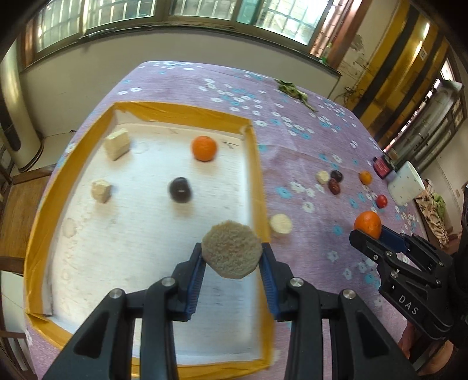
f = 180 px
Q1. How wide should I open the fingers to get around the orange near (204, 147) in millimeters?
A1. 33

Q2. Does the dark round fruit near (179, 188) have a width larger than 10 mm?
A2. Yep

Q3. Which is nearer to us in this shot, the dark round fruit near (179, 188) or the yellow-rimmed tray?
A3. dark round fruit

